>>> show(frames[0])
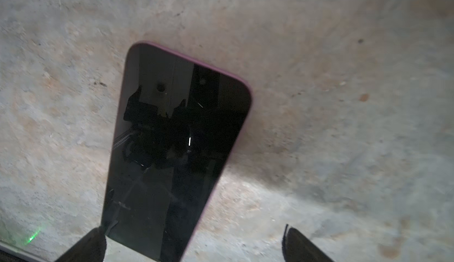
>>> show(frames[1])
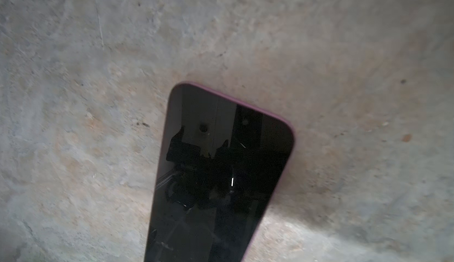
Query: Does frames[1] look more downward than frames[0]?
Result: no
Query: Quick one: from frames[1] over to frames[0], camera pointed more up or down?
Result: down
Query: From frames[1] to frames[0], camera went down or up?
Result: down
